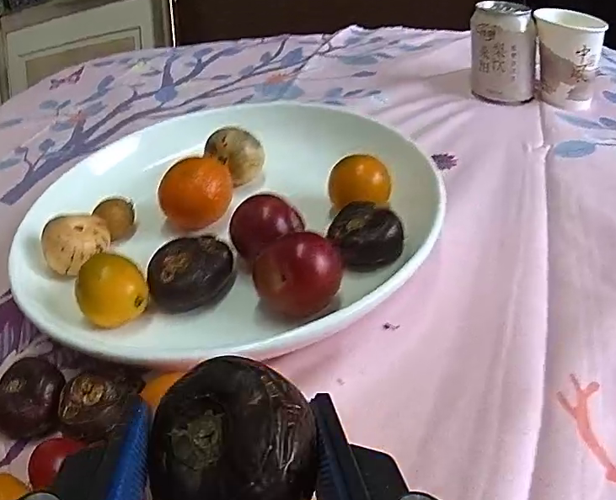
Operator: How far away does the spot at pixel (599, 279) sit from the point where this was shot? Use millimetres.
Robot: 250 mm.
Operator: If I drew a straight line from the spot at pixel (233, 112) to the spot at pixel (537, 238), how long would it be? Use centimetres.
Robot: 24.3 cm.
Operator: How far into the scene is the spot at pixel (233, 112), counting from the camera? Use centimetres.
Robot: 39.6 cm.
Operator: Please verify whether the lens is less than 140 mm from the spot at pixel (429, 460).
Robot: No.
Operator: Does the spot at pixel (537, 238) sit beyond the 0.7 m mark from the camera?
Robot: No.
